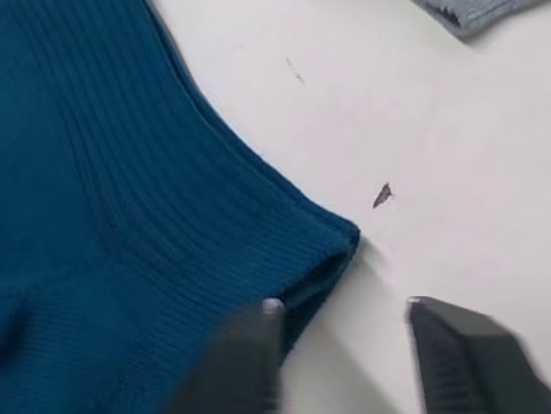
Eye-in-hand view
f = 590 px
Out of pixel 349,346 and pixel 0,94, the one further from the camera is pixel 0,94.
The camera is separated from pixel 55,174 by 16.4 cm.
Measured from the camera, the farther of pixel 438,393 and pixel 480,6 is pixel 480,6.
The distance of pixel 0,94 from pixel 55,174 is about 3.7 cm.
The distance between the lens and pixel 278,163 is 15.6 cm.
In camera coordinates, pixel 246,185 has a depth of 14.6 cm.
